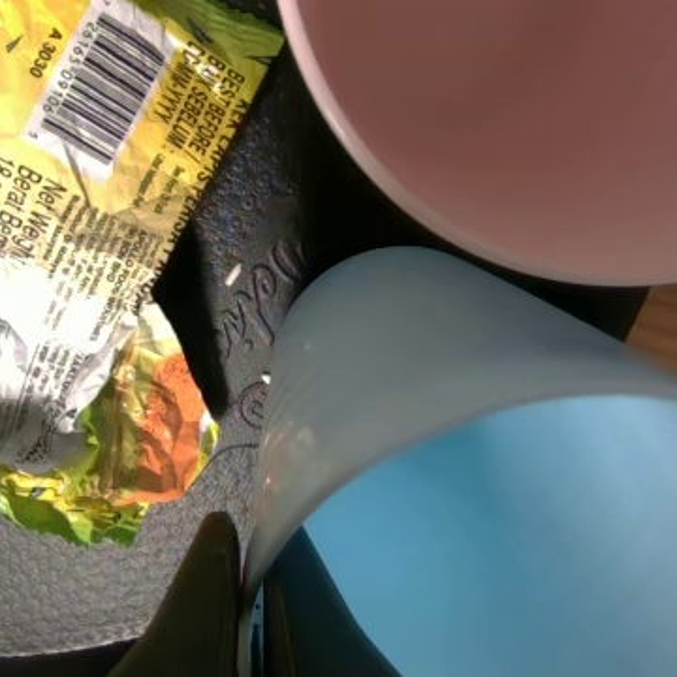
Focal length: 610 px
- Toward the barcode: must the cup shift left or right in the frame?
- left
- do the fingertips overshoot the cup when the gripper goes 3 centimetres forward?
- yes
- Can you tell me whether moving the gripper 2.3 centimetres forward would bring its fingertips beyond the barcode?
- no
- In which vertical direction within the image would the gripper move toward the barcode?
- up
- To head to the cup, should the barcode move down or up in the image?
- down
